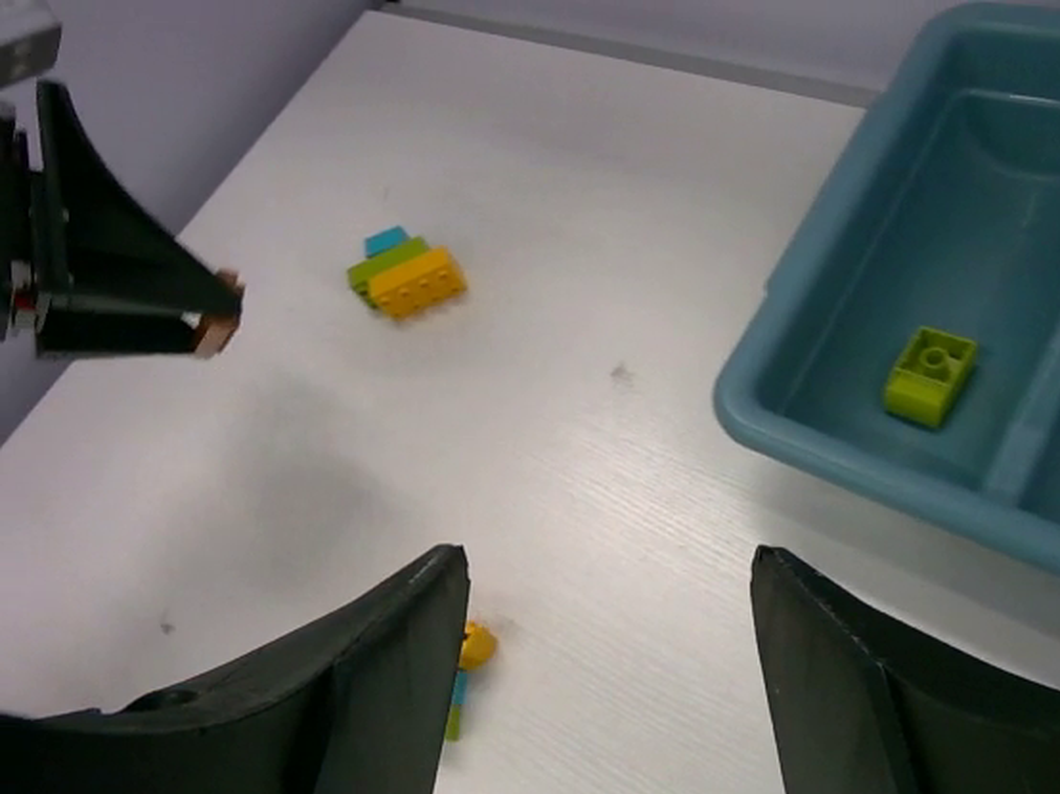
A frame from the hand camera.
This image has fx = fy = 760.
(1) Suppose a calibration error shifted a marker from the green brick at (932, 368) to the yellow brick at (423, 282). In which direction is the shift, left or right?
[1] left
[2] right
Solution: 1
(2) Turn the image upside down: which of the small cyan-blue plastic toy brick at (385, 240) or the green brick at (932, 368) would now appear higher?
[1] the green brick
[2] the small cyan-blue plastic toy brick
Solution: 1
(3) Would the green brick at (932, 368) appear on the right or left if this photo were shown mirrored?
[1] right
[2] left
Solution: 2
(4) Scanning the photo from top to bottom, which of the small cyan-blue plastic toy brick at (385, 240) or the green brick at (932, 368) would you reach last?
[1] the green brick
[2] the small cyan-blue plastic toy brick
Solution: 1
